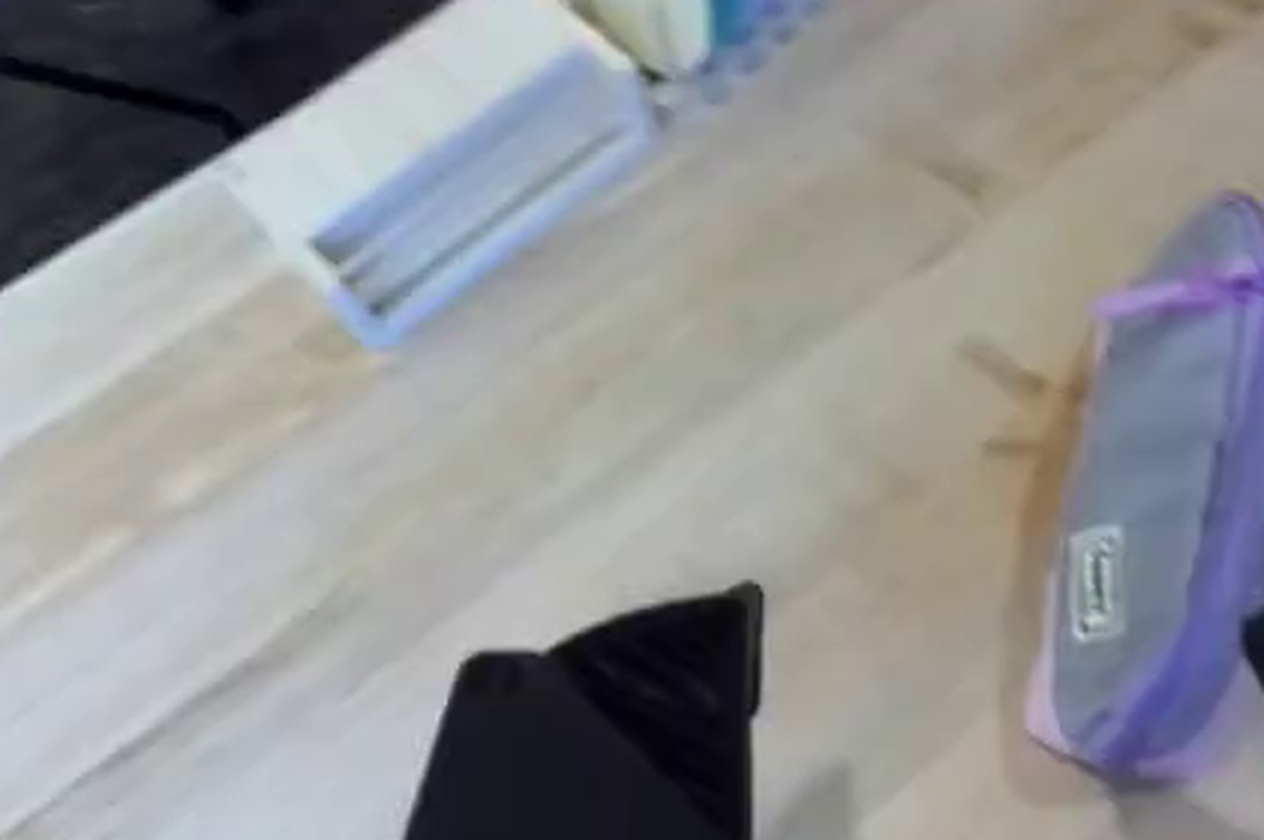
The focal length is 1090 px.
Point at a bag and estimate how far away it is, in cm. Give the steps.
Pixel: (1187, 499)
Edges: (1134, 776), (1242, 198)
Apparent span = √((1242 - 1134)² + (776 - 198)²) = 588 px
Real span ≈ 21.3 cm
Distance = focal length · real span / apparent span = 1090 · 21.3 / 588 = 39.5 cm
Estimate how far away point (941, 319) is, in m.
0.49
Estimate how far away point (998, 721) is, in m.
0.42
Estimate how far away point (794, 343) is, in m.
0.49
